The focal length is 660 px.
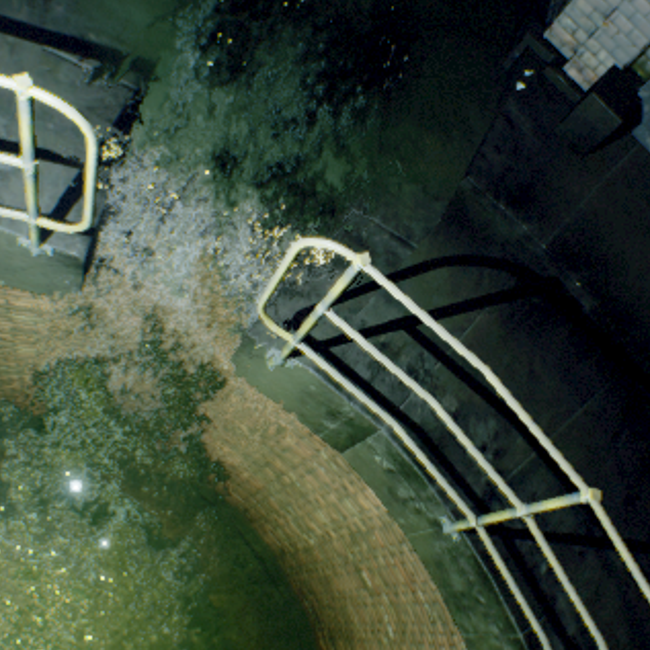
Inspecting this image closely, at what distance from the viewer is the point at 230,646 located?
489 inches

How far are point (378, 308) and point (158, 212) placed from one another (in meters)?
1.54

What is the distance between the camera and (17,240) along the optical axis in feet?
12.2

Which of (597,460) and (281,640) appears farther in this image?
(281,640)

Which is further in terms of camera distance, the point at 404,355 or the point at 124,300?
the point at 124,300

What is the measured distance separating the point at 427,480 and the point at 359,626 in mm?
3650

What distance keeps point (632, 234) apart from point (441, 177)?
1642 millimetres

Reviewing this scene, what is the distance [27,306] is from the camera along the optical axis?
530 cm

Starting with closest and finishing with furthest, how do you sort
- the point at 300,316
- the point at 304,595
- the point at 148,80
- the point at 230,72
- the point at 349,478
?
the point at 300,316 → the point at 148,80 → the point at 230,72 → the point at 349,478 → the point at 304,595

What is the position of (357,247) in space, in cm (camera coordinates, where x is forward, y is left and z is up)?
(440, -24, 52)

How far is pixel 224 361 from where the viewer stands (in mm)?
5245

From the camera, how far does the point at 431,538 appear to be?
413 centimetres

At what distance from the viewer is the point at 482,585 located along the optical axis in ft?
12.6

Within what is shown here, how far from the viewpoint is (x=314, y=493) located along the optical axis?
20.3 ft

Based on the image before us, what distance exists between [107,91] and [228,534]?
6756 millimetres

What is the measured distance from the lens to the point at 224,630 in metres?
12.7

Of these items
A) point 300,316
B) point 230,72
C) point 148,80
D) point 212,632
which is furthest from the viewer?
point 212,632

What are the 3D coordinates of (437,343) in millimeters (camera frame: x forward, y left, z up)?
(4245, -758, -124)

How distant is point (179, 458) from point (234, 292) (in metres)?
4.32

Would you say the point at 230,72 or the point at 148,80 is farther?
the point at 230,72

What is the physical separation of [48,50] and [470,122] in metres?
2.97

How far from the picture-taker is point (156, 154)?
4447 millimetres

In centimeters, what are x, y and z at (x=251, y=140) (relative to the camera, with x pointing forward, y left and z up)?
(461, 48, 126)
